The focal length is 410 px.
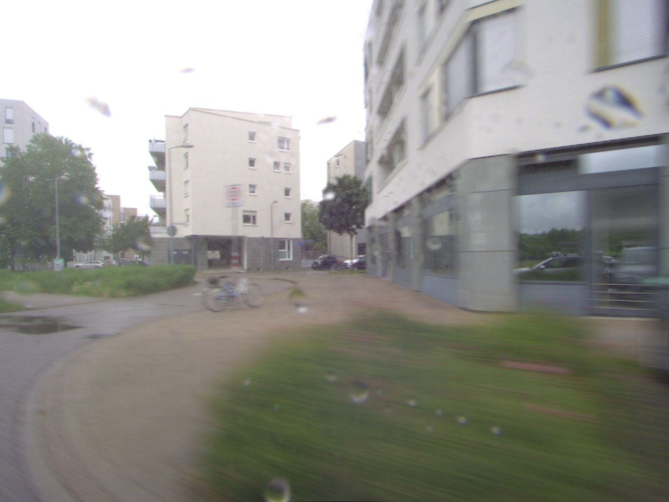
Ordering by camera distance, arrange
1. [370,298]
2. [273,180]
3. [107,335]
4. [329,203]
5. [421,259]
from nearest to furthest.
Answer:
1. [107,335]
2. [370,298]
3. [421,259]
4. [329,203]
5. [273,180]

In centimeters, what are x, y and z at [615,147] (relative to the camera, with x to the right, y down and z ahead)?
(543, -194, 794)

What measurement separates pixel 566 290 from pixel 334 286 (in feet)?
37.8

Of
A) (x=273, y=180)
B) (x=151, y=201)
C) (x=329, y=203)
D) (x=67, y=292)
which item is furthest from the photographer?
(x=273, y=180)

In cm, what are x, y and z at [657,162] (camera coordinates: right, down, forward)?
(599, -157, 760)

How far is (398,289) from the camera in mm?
15842

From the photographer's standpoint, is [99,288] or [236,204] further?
[99,288]

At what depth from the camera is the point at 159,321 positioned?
32.9ft

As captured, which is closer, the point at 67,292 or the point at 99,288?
the point at 99,288

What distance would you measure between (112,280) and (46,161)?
4196 centimetres

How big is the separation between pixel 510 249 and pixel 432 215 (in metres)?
4.60

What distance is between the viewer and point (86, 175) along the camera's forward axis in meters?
48.3

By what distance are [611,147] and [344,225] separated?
27.3 metres

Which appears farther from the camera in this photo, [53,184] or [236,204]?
[53,184]

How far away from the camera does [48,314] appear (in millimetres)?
11304

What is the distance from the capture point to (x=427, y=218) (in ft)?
45.4

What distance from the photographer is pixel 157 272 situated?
60.5ft

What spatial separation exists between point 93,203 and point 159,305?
44626 mm

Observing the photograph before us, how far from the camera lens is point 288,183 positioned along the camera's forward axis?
4741 cm

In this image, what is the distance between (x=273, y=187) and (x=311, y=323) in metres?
39.3

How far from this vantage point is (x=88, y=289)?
681 inches

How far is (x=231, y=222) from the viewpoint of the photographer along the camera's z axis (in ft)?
142

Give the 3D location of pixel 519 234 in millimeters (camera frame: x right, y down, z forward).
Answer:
(3996, -351, 8848)
